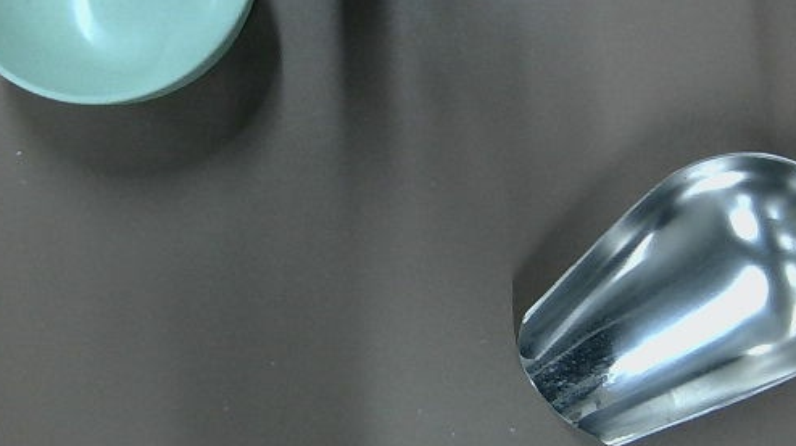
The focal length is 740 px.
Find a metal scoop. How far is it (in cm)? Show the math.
Position in the image: (729, 284)
Edges: (680, 170), (772, 386)
Span in the image = √((772 - 680)² + (386 - 170)²) = 235 px
True span ≈ 9.9 cm
Distance = focal length · true span / span in the image = 740 · 9.9 / 235 = 31.2 cm
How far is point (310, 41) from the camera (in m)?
0.36
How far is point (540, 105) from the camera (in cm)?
35.4
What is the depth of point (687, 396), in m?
0.32
